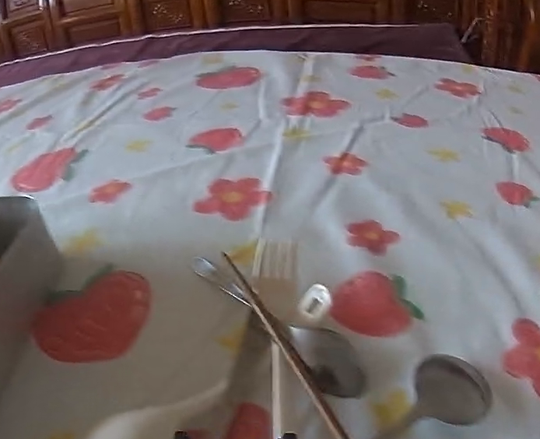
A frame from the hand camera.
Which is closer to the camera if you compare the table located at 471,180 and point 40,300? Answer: point 40,300
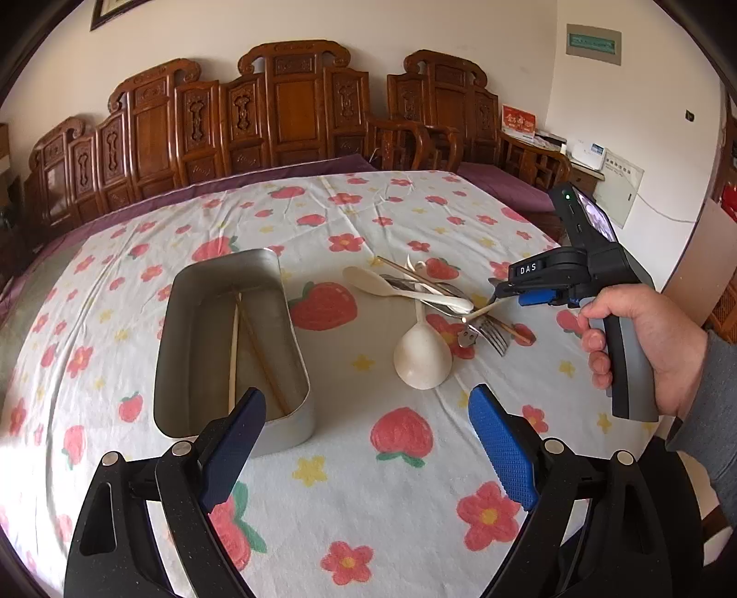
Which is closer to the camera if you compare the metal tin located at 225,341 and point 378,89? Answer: metal tin located at 225,341
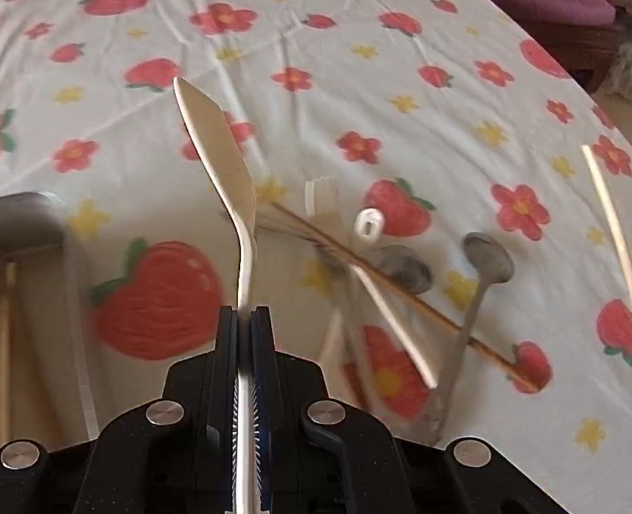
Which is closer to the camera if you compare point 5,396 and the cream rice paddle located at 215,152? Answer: cream rice paddle located at 215,152
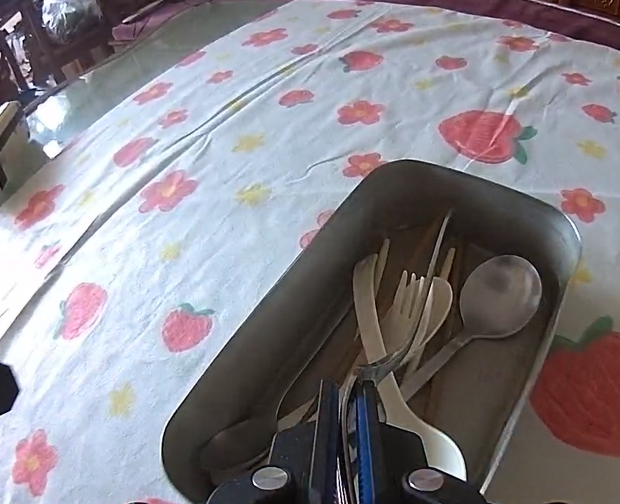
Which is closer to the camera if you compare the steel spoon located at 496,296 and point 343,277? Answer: steel spoon located at 496,296
